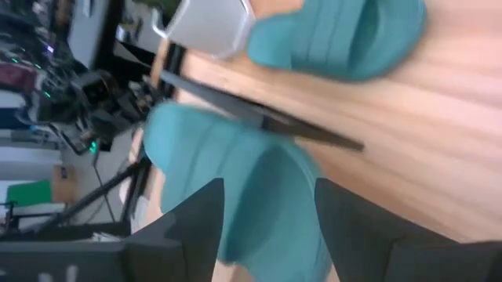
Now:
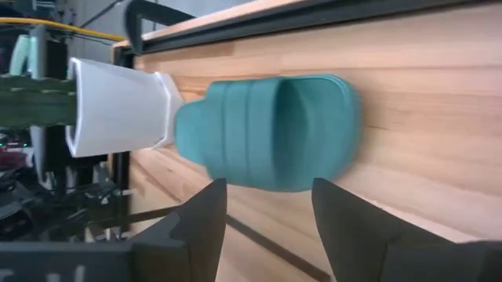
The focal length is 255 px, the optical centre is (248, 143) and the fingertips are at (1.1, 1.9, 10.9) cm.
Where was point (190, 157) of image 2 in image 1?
[260, 60]
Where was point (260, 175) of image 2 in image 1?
[335, 64]
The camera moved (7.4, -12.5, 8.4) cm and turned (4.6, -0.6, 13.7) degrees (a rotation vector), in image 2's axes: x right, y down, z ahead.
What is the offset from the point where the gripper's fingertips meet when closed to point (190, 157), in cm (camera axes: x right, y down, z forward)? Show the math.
Same point in image 1: (260, 60)
Lens distortion: small
With the camera's turn undone = (260, 60) rotated by (-4.6, 0.6, -13.7) degrees = (245, 81)
Shift in y = 81 - 157 = -76 px
Pixels from centre = 81 - 143 = -62 px
Depth = (focal length * move down - pixels from centre * move ahead) / shift = (255 * (-12.5) - (-62) * 8.4) / (-76) = (-3187.5 - (-520.8)) / (-76) = -2666.7 / (-76) = 35.1 cm
Right of the camera = (x - centre x) * depth / focal length = (190 - 248) * 35.1 / 255 = -8.0 cm
Down from the camera = (y - centre y) * depth / focal length = (157 - 143) * 35.1 / 255 = 1.9 cm
From the fingertips = (right, down, depth) - fingertips = (-8.0, 1.9, 35.1) - (1.1, 1.9, 10.9) = (-9.1, 0.0, 24.2) cm
Between the fingers? no
